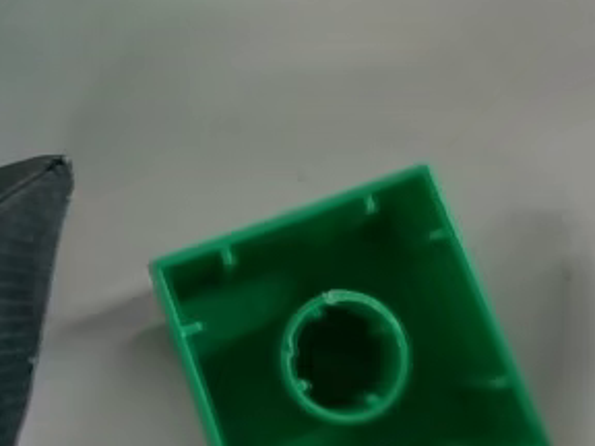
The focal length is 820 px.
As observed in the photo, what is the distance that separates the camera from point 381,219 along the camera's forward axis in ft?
0.332

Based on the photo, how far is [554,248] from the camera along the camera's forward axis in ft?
0.357

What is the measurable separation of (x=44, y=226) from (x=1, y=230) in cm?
1.1

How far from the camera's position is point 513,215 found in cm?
11.0

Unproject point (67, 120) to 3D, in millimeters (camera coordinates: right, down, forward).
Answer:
(-30, -14, 107)

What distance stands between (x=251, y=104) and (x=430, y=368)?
42mm

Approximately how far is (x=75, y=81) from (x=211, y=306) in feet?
0.115

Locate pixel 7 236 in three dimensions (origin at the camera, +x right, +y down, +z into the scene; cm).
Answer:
(-2.8, 0.1, 8.1)

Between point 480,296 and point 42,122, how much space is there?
0.059m

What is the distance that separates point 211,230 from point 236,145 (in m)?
0.012

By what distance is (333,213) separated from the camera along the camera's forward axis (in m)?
0.092

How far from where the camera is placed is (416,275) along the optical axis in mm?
100

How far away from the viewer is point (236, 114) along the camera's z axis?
0.365 ft

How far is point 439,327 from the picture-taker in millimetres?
98

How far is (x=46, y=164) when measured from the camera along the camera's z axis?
8.9 cm

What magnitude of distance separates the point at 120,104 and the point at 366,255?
0.038 metres

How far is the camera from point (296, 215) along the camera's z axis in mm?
90

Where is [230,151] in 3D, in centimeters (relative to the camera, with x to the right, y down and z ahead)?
(-0.9, -1.0, 11.0)
